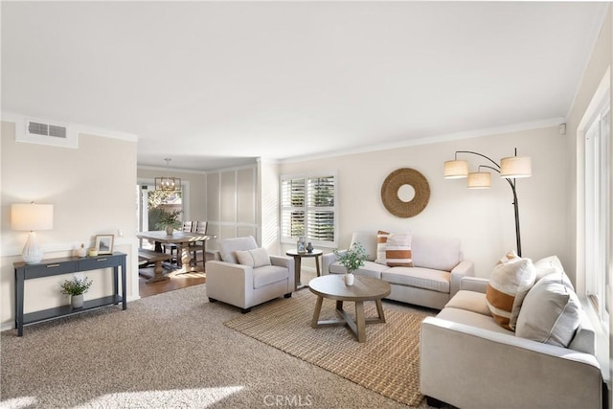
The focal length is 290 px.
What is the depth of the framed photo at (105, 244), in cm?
385.9
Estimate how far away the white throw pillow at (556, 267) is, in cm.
229.9
